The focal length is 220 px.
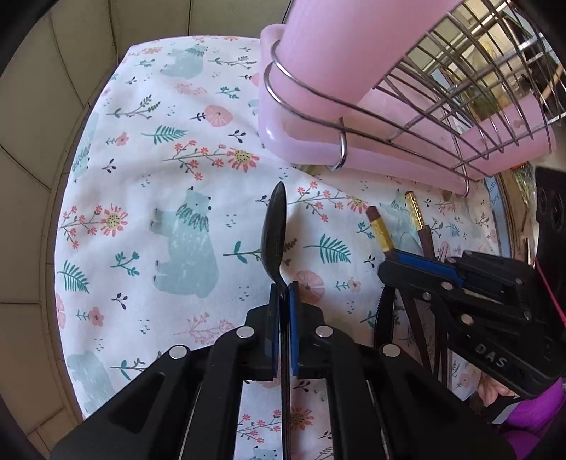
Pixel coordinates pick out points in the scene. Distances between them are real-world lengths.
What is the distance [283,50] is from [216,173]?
0.273 ft

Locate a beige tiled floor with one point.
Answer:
(46,106)

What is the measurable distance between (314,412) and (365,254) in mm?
117

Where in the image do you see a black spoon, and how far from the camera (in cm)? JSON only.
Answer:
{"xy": [274, 234], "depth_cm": 11.0}

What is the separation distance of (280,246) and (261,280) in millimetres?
25

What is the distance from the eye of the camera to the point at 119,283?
95mm

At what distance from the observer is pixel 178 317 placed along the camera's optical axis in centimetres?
10.3

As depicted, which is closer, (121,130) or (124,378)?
(124,378)

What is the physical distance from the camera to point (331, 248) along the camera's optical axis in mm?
140

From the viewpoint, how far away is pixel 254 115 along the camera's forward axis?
0.472ft

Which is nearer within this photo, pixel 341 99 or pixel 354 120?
pixel 341 99

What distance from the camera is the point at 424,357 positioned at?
0.436 ft

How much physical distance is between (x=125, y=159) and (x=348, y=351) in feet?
0.524

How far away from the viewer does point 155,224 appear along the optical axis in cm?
11.1

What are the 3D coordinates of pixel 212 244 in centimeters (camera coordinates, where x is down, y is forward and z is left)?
(0.6, 11.9, 4.0)

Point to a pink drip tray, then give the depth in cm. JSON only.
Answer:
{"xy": [389, 159], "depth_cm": 13.6}

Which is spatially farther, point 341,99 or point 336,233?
point 336,233

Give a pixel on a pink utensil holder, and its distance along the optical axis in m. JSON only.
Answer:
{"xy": [329, 64], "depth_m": 0.075}

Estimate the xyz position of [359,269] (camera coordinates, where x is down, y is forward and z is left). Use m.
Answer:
(0.024, 0.142, -0.053)

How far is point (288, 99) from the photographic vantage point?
0.343 ft

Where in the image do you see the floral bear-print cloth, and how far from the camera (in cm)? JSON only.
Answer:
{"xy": [159, 177], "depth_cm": 11.6}

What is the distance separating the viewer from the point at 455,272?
105mm
